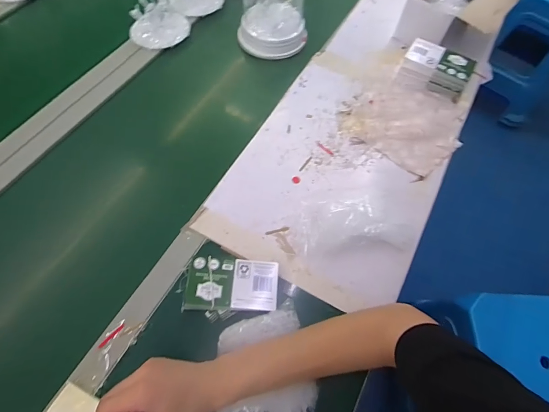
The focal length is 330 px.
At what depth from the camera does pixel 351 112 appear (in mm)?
662

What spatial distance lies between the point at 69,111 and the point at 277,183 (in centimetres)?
43.0

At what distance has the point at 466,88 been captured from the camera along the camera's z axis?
70.6cm

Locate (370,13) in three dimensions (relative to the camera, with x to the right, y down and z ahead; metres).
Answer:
(0.241, -0.482, 0.830)

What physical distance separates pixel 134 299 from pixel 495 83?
1.903 metres

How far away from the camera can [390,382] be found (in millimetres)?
407

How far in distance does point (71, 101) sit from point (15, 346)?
620 mm

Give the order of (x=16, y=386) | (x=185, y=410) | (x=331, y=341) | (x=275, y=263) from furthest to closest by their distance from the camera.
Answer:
(x=16, y=386), (x=275, y=263), (x=331, y=341), (x=185, y=410)

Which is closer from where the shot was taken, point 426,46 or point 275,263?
point 275,263

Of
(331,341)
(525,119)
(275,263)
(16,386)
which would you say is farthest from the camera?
(525,119)

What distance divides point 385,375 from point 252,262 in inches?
8.96

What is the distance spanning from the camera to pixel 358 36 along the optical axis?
791mm

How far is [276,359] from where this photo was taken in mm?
400

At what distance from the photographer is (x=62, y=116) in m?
0.632

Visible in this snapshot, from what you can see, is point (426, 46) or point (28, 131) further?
point (426, 46)

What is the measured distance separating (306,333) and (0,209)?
0.585 metres

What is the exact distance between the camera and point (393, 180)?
23.32 inches

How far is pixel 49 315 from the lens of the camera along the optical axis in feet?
2.802

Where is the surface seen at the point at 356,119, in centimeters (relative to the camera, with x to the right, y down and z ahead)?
(16.1, -17.1, 65.3)

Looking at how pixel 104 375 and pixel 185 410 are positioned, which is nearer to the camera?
pixel 185 410

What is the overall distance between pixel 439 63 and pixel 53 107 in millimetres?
765

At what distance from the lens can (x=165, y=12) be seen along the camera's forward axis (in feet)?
2.314

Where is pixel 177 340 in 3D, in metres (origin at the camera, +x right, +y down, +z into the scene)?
(-0.132, 0.183, 0.449)
